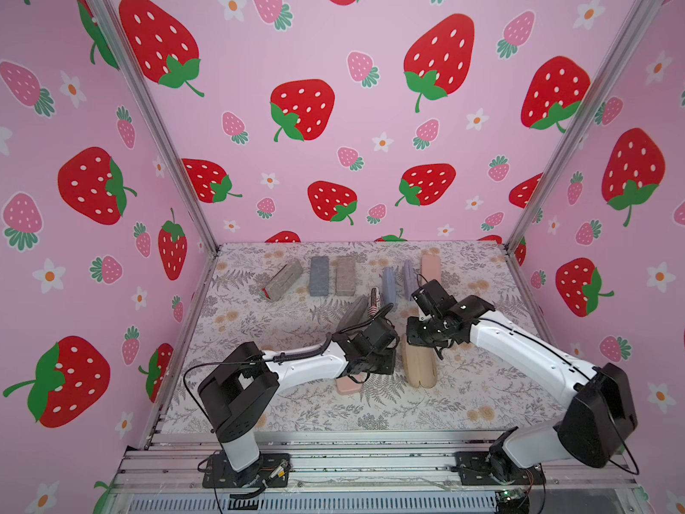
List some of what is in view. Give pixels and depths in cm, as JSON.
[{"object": "grey case mint interior", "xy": [345, 277], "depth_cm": 110.5}]
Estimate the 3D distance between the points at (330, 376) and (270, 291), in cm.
48.1
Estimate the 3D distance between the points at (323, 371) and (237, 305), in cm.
59.3
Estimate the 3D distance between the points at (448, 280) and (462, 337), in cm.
56.6
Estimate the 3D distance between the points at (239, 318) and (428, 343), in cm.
61.8
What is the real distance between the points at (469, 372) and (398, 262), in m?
0.459
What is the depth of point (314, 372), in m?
0.553
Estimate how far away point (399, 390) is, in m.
0.881
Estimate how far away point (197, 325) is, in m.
1.017
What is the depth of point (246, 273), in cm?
115.9
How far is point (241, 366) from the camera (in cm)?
47.8
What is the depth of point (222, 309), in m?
1.055
